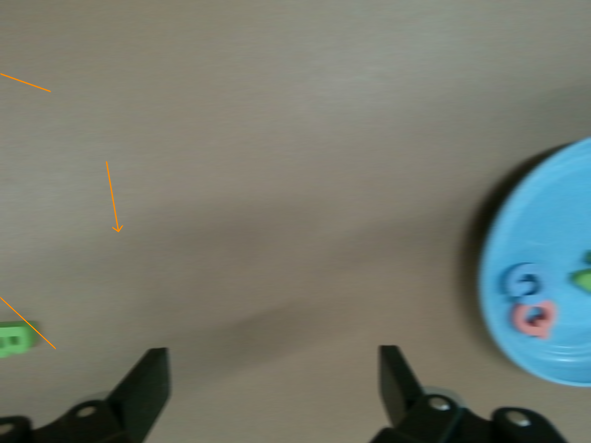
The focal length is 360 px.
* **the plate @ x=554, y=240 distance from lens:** 0.275 metres
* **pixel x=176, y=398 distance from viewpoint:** 0.290 metres
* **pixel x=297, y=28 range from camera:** 0.240 metres
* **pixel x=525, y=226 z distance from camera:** 0.270 metres
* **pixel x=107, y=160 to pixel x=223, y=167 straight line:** 0.081 metres
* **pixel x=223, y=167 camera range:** 0.256 metres
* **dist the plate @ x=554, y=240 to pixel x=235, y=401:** 0.285 metres
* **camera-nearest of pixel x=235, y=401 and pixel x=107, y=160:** pixel x=107, y=160
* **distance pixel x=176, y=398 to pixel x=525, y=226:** 0.307 metres
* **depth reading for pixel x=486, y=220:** 0.274 metres
